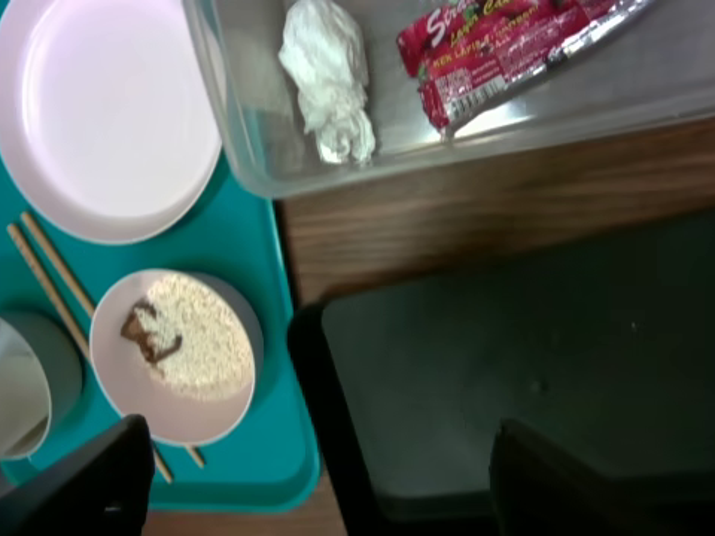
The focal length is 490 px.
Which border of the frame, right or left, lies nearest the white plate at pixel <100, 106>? left
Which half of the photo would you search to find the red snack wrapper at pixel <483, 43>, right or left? right
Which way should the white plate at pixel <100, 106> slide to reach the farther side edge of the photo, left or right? right
